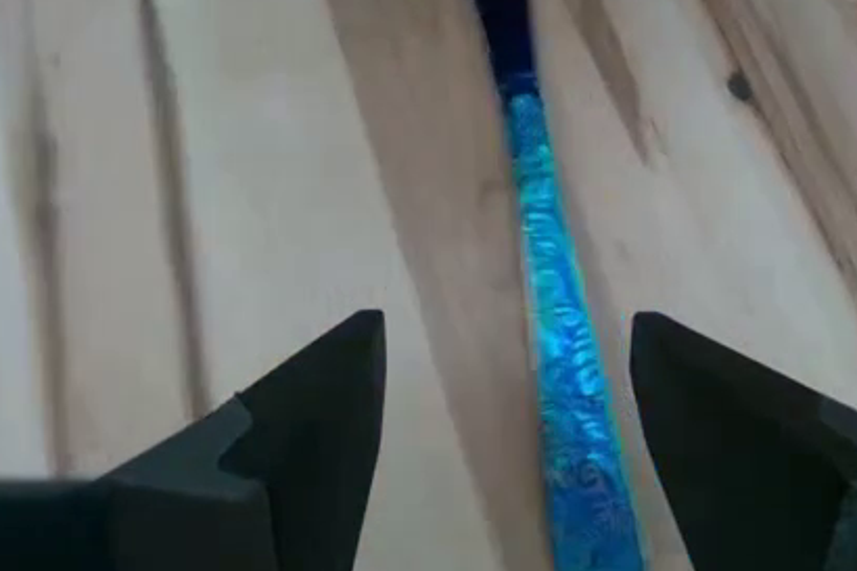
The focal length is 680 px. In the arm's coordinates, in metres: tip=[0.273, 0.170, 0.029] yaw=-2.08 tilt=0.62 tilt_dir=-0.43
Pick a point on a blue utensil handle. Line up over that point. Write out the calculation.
Blue utensil handle: pixel (563, 377)
Spot straight below the gripper: (507, 359)
Gap right in the image ≈ 0.012 m
Gap up in the image ≈ -0.005 m
Image right, in the arm's axes = (cos(yaw), sin(yaw)) = (cos(-2.08), sin(-2.08)) = (-0.487, -0.873)
Image up, in the arm's axes = (-sin(yaw), cos(yaw)) = (0.873, -0.487)
Move = gap right · image right + gap up · image up = 0.012 · (-0.487, -0.873) + (-0.005) · (0.873, -0.487) = (-0.010, -0.008) m
Goal = tip + move = (0.273, 0.170) + (-0.010, -0.008) = (0.263, 0.162) m
Length of the move = √((-0.010)² + (-0.008)²) = 0.013 m
Lined up to begin with (within 0.02 m)? 0.013 < 0.02, so yes
